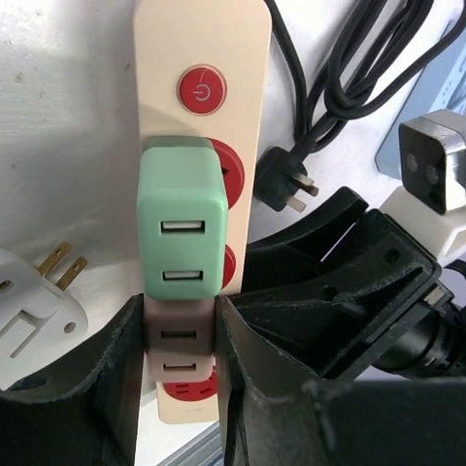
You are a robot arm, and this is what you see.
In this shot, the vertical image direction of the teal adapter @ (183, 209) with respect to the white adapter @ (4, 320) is up.
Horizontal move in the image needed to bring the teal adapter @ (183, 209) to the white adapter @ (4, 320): left.
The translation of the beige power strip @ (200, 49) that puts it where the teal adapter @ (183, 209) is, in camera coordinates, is 0.2 inches to the left, 1.9 inches down and 0.3 inches back.
